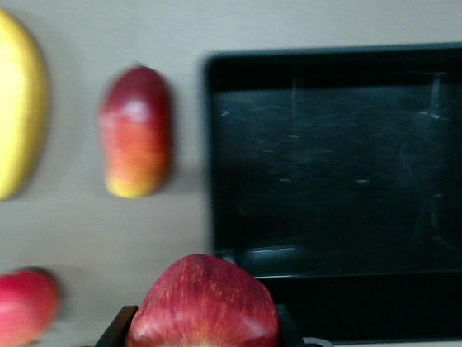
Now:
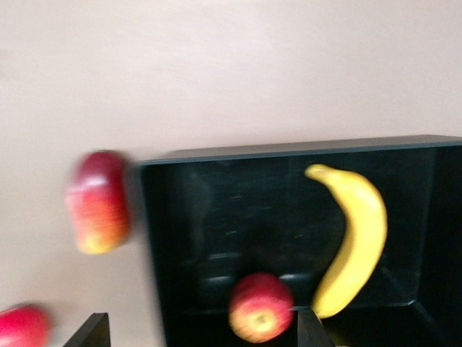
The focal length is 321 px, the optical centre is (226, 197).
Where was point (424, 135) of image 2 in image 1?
out of view
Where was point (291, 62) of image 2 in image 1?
out of view
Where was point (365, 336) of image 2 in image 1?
[437, 301]
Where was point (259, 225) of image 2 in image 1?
[317, 171]
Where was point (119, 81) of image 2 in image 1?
out of view
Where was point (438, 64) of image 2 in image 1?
out of view
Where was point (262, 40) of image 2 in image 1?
out of view
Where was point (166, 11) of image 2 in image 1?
out of view
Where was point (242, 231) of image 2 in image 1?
[297, 179]
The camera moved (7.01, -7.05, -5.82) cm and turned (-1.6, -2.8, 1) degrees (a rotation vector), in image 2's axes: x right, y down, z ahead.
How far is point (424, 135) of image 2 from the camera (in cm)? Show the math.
In image 1: out of view, so can't triangulate
Depth by eye ~ 33.7 cm
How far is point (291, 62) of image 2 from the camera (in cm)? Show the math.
In image 1: out of view, so can't triangulate
Depth by eye ~ 32.3 cm
